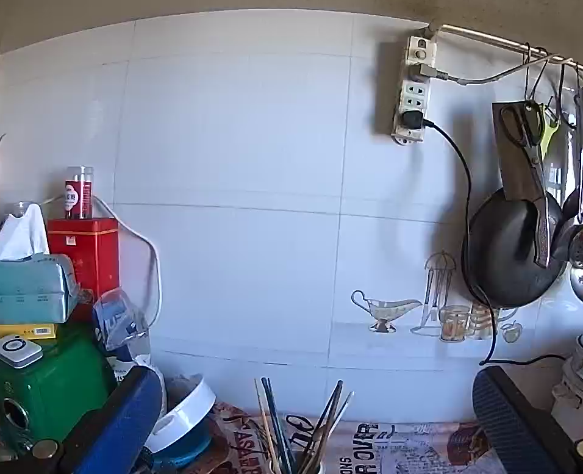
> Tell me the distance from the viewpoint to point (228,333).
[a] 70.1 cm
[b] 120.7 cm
a
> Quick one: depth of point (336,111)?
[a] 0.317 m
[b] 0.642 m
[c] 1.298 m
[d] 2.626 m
b
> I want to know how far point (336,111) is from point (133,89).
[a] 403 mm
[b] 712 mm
a
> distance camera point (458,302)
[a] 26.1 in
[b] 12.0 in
a
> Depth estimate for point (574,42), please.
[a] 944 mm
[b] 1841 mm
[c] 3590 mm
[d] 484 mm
d
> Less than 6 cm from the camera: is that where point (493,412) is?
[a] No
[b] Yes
a
